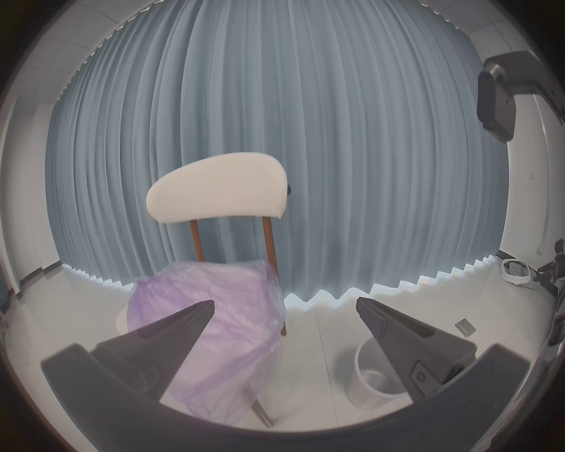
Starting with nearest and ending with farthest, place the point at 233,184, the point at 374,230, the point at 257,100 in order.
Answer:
1. the point at 233,184
2. the point at 257,100
3. the point at 374,230

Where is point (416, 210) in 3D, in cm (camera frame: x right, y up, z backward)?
(72.9, 8.8, -66.4)

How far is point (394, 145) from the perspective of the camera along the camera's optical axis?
0.616 meters

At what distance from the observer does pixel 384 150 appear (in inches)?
23.81

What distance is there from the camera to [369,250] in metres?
0.774

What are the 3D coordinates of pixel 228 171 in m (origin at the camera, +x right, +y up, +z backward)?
(-0.154, 0.155, -0.403)

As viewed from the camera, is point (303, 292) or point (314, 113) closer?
point (314, 113)

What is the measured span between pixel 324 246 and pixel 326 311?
1.324 feet

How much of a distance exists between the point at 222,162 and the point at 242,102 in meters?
0.442

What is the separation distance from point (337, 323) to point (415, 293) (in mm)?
642

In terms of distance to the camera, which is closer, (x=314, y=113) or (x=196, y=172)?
(x=196, y=172)

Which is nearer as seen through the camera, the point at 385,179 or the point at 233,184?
the point at 233,184

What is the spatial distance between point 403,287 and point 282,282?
0.861m

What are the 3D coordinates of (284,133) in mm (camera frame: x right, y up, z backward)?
(7, 416, -616)

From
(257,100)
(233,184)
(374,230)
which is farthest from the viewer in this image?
(374,230)

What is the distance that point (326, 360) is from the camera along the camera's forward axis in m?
0.525

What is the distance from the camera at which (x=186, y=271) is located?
38.1cm

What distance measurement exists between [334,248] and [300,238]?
19.7 centimetres

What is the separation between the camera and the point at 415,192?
644 mm

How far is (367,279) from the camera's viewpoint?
2.658ft

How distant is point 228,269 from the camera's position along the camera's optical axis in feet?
1.359

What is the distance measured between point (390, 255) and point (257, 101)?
109.5 centimetres

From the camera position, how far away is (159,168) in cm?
61.5
